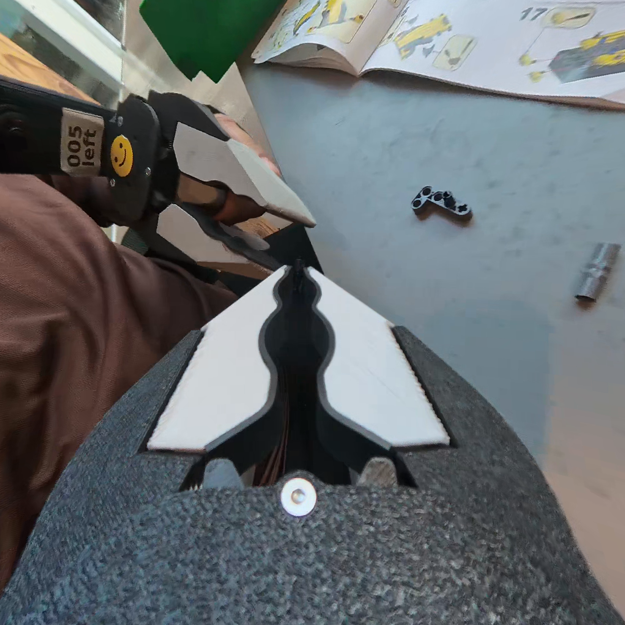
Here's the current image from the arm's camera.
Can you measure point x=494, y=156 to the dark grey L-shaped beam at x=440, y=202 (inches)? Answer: 1.4 inches
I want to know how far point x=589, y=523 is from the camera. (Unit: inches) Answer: 4.6 inches
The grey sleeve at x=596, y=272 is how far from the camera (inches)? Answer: 5.0 inches
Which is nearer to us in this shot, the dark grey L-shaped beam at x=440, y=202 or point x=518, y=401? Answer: Point x=518, y=401
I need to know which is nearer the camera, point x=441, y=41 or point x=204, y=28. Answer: Point x=441, y=41
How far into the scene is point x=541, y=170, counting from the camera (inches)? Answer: 6.0 inches
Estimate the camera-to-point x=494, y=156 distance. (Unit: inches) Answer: 6.5 inches
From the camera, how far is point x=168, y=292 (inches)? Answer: 11.2 inches
